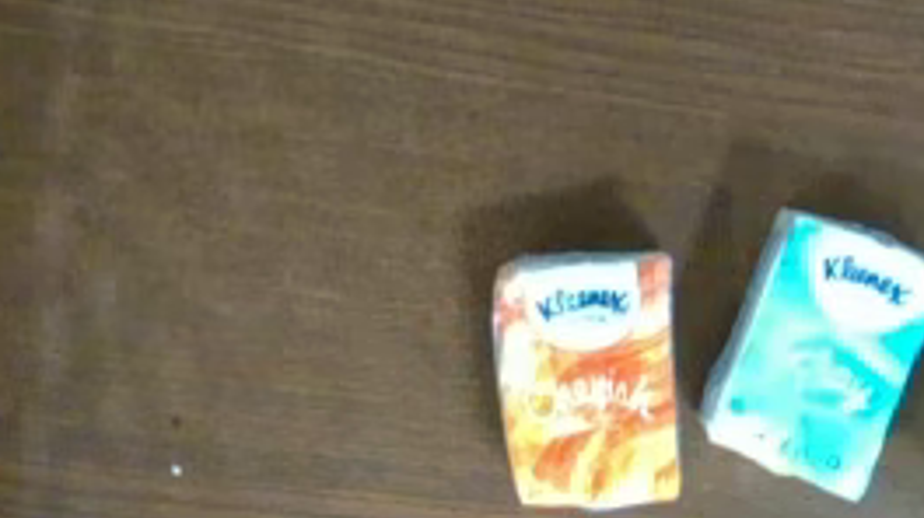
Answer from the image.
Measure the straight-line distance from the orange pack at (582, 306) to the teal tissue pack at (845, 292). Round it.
8 cm.
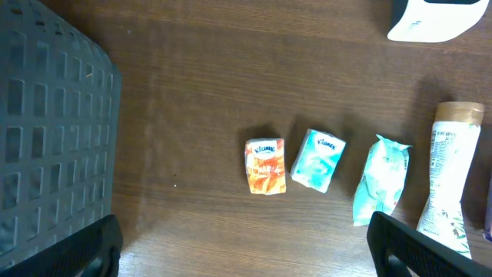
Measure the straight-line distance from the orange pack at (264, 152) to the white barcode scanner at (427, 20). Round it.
26 cm.
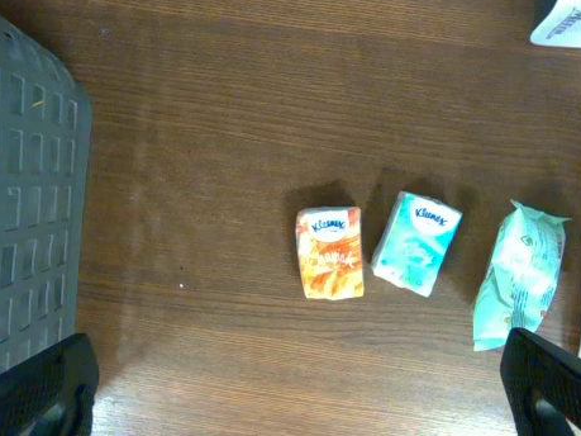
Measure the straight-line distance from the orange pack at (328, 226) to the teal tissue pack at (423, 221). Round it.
8 cm.
